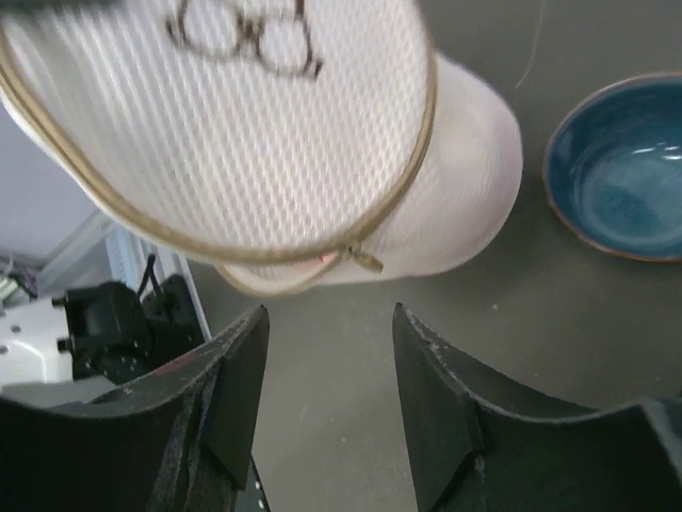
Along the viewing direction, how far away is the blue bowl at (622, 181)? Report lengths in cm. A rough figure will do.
34 centimeters
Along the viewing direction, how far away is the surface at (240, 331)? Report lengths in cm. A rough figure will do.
11 centimeters
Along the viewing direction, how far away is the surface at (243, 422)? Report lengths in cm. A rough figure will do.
11 centimeters
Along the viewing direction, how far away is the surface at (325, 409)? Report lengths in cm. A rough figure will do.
41 centimeters
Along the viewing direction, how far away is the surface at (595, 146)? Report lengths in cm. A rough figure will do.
34 centimeters
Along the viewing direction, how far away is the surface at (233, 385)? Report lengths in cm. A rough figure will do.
9 centimeters
